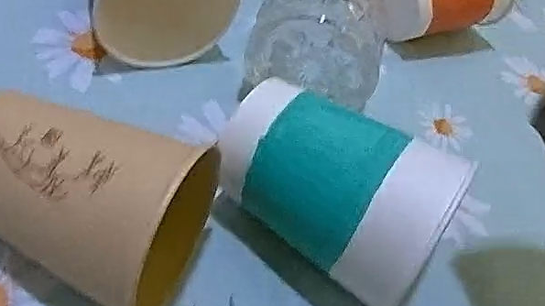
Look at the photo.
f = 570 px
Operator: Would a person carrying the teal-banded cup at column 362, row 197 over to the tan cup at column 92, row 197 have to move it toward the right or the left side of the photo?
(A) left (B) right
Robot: (A)
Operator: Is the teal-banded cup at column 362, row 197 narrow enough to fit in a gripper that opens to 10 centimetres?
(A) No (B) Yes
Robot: (B)
